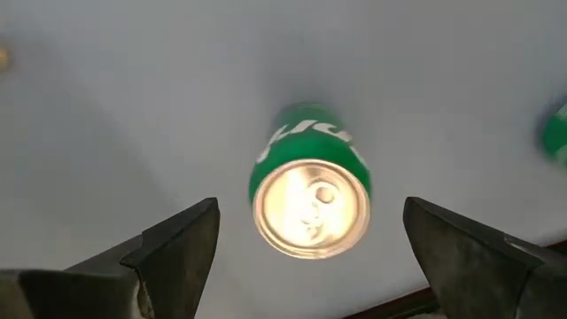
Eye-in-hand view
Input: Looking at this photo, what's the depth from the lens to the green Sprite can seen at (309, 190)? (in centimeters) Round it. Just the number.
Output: 13
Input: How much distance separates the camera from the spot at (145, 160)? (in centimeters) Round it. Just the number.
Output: 27
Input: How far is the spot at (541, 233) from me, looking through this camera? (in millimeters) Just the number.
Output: 254
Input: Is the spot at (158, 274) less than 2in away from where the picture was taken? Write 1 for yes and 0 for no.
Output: 0
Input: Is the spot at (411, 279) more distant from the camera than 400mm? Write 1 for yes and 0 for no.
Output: 0
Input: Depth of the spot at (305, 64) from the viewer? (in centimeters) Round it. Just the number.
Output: 23
